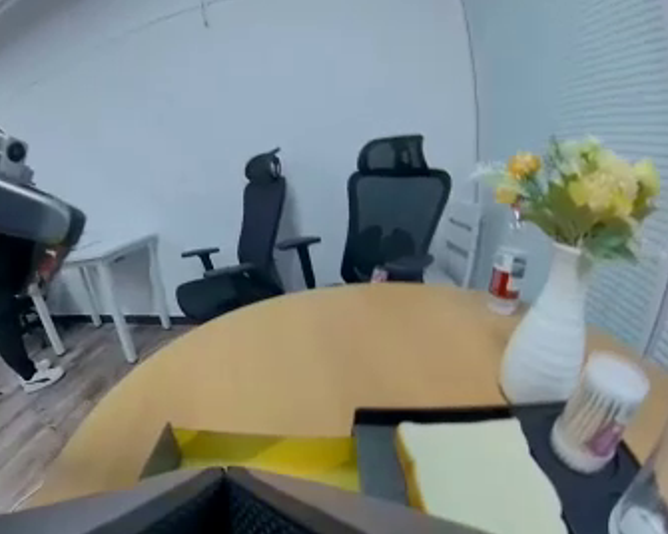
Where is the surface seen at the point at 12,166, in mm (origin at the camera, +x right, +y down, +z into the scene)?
(-252, -103, 159)

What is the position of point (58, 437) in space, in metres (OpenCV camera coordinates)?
(-1.287, 0.805, 0.889)

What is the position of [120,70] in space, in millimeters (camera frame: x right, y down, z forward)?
(-1290, -1415, 1569)

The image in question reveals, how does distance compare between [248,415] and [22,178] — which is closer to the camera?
[22,178]

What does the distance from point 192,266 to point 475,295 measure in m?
1.792

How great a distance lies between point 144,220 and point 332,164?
51.82 inches

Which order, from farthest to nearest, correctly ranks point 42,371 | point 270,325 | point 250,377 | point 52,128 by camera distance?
point 52,128 → point 42,371 → point 270,325 → point 250,377

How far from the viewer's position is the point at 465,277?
1653mm

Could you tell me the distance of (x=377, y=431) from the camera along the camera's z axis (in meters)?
0.248

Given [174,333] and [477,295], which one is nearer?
[477,295]

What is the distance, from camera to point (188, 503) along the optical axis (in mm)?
64

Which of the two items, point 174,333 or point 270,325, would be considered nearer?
point 270,325

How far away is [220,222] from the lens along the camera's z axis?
1.878 m

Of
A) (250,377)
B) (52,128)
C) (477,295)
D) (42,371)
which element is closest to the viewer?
(250,377)

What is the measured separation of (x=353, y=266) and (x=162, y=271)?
1381 mm

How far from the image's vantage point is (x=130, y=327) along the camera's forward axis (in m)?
2.025

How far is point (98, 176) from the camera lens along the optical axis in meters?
1.744

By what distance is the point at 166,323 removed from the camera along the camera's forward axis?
204.5 centimetres

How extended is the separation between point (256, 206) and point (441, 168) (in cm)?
103.5

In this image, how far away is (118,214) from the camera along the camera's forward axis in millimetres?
1828

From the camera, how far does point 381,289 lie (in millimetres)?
758

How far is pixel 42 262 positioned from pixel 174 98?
1.985 meters

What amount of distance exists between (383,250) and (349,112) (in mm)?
833
